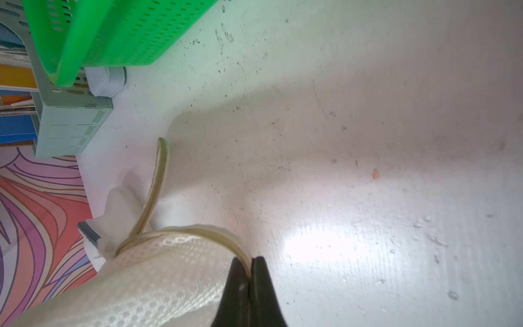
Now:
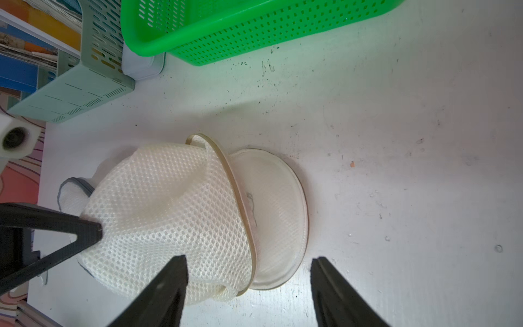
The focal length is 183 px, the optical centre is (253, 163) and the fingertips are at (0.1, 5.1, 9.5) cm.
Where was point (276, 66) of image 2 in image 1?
[234, 31]
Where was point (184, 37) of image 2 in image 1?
[80, 42]
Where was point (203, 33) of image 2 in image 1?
[94, 28]
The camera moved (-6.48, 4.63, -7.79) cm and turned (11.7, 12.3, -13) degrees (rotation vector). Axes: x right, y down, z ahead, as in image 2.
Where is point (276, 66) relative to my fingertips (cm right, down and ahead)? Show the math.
Match in image 1: (234, 31)
Lens distortion: small
With the camera's turn undone = (234, 31) rotated by (-11.7, -12.3, 13) degrees = (222, 73)
Disparity in x = 222 - 276 = -54 px
Pixels from centre = 222 - 253 = -31 px
Depth = (focal length * move right - pixels from centre * move ahead) / disparity = (183 * (-6.48) - (-31) * (-7.79)) / (-54) = (-1185.84 - 241.49) / (-54) = -1427.33 / (-54) = 26.4 cm
Right of the camera: about 3.4 cm
Down from the camera: about -13.1 cm
Offset = (right, down, depth) - fingertips = (3.4, -13.1, 26.4) - (0.1, 5.1, 9.5) = (3.3, -18.2, 16.9) cm
Between the fingers? no
